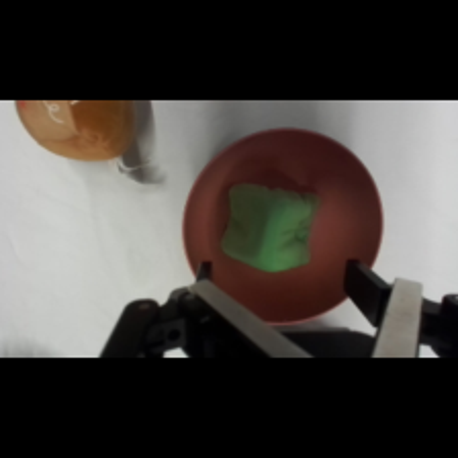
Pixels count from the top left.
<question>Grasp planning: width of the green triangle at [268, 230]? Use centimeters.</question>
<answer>about 7.8 cm</answer>
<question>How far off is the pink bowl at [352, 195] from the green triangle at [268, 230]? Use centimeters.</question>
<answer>about 8.4 cm</answer>
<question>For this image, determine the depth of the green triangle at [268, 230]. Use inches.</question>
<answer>about 8.6 in</answer>
